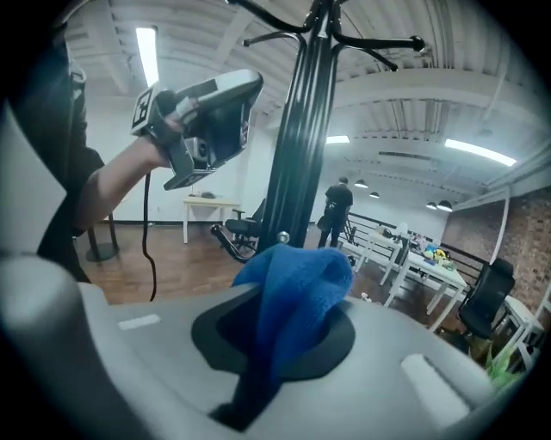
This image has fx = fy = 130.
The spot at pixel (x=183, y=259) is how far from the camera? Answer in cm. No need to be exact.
161 cm or so.
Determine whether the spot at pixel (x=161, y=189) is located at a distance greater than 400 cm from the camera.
No
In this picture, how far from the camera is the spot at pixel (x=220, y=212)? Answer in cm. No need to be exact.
Depth: 321 cm.
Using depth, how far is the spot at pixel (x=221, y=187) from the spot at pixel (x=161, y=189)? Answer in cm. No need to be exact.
Around 138 cm, point to point.
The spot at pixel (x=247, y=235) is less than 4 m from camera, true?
Yes
